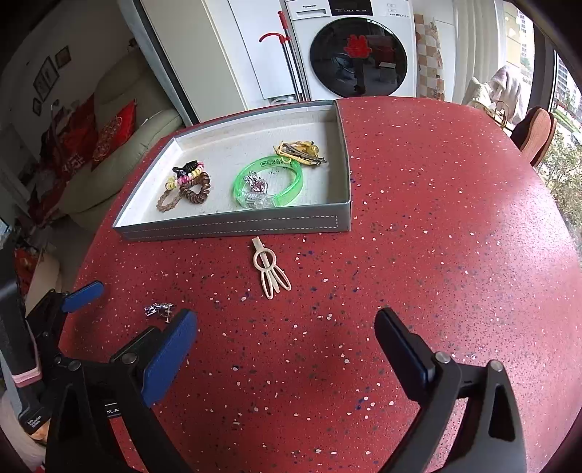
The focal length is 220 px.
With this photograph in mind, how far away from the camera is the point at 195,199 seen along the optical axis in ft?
0.813

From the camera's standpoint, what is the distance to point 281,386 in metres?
0.135

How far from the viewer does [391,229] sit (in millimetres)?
179

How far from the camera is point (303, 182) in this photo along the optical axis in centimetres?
22.8

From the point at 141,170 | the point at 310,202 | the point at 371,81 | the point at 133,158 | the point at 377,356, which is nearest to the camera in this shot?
the point at 377,356

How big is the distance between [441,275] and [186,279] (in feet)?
0.748

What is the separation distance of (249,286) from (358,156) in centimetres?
18.9

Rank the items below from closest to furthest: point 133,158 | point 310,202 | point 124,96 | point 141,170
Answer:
point 310,202 < point 141,170 < point 133,158 < point 124,96

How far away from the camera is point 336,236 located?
0.188m

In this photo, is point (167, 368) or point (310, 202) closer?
point (167, 368)

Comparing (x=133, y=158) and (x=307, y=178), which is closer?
(x=307, y=178)

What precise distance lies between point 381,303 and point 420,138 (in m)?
0.239

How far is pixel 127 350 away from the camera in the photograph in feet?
0.218

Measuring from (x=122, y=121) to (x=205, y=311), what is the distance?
143.3cm

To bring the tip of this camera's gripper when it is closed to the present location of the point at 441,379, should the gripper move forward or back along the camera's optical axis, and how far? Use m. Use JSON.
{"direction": "back", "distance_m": 0.077}

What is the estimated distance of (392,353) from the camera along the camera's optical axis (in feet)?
0.277

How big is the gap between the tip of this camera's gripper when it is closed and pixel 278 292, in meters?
0.045

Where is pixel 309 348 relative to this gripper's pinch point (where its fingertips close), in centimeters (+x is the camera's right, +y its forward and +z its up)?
(1.6, 1.7, -3.3)

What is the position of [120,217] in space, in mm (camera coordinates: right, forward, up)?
(-226, 246, 43)

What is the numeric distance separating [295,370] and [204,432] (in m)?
0.093

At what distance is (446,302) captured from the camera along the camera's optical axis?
0.134 metres

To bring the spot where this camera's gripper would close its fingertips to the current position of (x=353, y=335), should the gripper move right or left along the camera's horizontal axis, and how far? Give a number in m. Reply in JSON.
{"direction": "right", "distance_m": 0.047}

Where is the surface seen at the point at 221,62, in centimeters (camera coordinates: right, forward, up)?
(-26.1, 65.4, 76.8)

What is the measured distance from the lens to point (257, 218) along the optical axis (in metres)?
0.186

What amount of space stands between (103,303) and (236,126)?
331 mm

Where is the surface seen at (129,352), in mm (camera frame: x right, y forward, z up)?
(-61, 66, -41)
